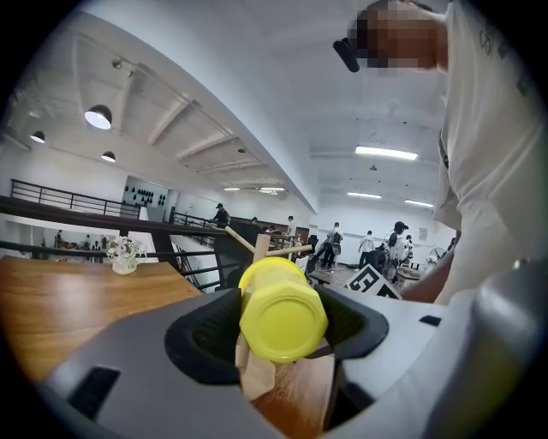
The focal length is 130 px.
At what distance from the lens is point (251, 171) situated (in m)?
5.315

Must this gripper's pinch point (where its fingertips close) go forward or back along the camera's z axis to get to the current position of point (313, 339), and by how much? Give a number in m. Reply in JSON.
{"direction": "back", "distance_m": 0.038}

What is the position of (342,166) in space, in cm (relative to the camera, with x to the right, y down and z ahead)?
(212.4, -173.2, 365.6)

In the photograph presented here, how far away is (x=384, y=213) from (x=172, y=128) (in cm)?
857.8

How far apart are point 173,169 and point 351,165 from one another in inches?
298.33

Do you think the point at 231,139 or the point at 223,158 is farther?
the point at 223,158

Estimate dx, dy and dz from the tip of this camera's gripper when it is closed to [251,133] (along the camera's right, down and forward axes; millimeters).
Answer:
(-291, -1075, 1209)

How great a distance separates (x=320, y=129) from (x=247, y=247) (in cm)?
341.4

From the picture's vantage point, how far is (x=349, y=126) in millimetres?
2228

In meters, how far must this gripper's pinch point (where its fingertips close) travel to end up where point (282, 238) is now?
2.630

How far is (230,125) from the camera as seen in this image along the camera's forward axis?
3.969ft

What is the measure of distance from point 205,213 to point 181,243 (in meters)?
1.956

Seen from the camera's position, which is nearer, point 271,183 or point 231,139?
point 231,139

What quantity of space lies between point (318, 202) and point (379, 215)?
2699 millimetres

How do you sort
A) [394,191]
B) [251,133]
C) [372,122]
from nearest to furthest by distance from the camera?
[251,133]
[372,122]
[394,191]

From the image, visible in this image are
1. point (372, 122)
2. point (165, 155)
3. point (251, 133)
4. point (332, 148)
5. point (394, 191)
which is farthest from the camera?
point (165, 155)

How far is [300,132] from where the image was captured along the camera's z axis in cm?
260.7

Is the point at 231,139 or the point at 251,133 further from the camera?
the point at 231,139

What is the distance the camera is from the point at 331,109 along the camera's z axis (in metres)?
1.979

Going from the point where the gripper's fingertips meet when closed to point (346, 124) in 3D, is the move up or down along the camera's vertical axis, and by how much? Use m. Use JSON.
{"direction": "up", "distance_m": 2.154}

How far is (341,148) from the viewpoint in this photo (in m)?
3.012

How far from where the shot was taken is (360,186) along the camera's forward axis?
446.5 cm

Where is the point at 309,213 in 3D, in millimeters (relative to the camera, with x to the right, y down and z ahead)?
(1527, -339, 5737)

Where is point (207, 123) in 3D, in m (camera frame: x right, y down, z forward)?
(-2.006, -2.877, 3.025)

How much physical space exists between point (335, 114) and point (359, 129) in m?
0.670

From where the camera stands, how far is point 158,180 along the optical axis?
4.657m

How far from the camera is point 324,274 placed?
3.666m
